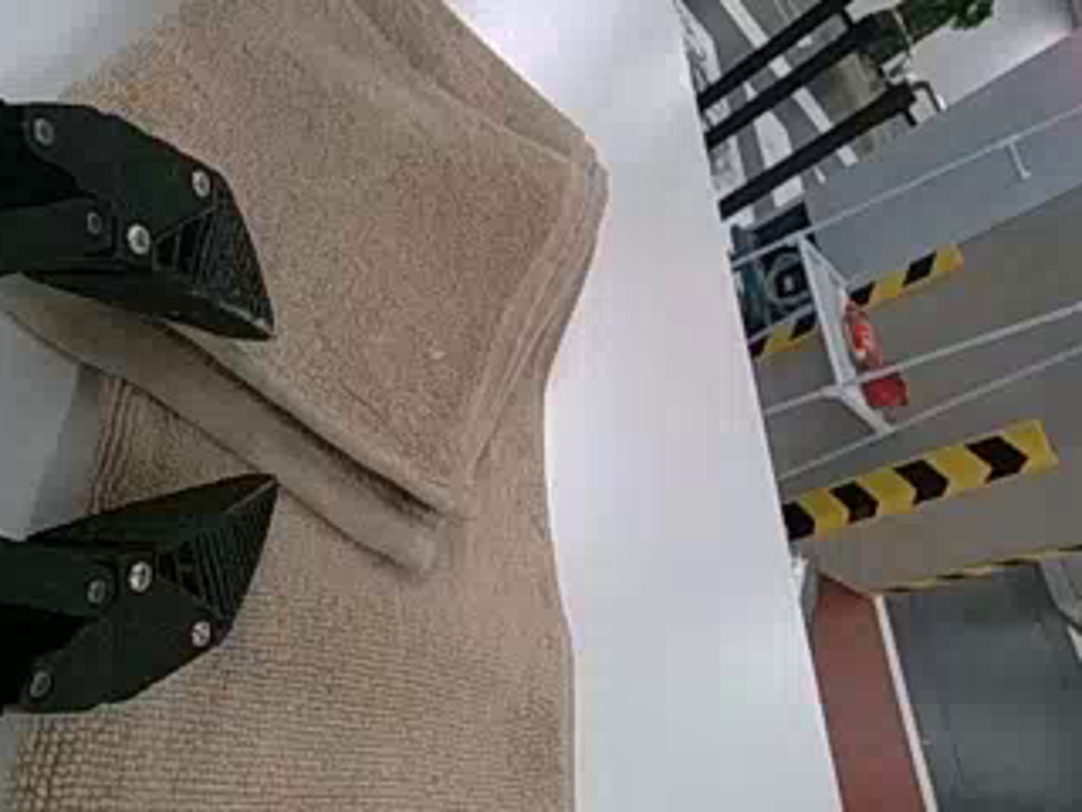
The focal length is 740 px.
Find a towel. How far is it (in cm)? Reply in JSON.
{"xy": [414, 177], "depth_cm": 28.1}
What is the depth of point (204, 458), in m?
0.20
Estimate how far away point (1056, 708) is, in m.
4.20
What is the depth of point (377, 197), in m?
0.27
